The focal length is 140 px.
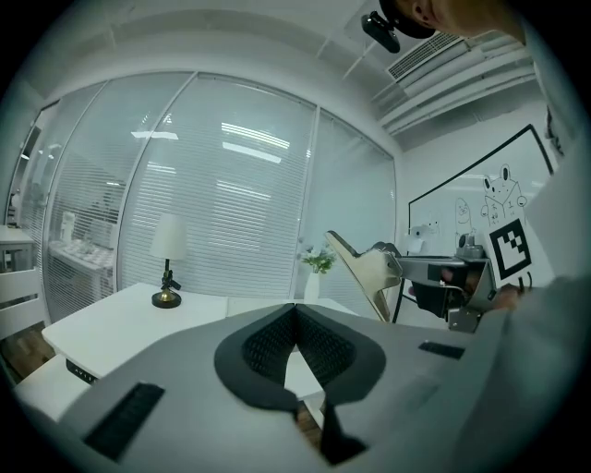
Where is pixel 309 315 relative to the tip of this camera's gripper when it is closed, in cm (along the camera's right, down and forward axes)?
(0.2, 0.0, -2.3)

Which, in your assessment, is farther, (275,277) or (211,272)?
(275,277)

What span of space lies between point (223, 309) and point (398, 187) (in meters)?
1.911

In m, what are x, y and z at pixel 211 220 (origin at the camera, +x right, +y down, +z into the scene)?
(-0.466, -0.089, 0.711)

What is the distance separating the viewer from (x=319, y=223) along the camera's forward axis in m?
0.952

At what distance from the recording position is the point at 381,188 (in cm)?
123.5

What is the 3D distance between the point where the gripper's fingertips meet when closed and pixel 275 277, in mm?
764

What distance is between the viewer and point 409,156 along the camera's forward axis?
4.575 ft

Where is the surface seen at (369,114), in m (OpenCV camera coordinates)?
(0.892, -1.467, 1.235)

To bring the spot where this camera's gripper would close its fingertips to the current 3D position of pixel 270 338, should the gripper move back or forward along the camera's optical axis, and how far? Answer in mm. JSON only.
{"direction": "back", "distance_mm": 41}

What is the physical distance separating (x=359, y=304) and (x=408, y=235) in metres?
0.771

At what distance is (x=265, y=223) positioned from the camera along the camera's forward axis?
0.821 meters

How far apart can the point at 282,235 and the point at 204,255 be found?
0.467 m

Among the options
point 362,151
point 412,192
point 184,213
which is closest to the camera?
point 184,213

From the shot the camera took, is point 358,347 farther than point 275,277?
No

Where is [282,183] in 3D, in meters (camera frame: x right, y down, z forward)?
(-0.085, -0.341, 0.863)

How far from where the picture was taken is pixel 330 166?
3.307 feet

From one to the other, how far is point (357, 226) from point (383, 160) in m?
0.920

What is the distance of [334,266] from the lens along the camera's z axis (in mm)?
995

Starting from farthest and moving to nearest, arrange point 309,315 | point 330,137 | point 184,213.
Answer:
point 330,137, point 184,213, point 309,315

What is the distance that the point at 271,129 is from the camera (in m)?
0.840

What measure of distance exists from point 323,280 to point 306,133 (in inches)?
44.06

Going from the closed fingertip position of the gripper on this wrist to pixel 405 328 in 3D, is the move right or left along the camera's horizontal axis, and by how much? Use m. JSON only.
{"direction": "right", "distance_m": 0.050}

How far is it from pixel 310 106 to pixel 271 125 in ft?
1.537

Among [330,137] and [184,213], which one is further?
[330,137]

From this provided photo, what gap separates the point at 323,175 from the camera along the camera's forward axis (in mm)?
981

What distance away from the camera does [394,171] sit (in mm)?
1339
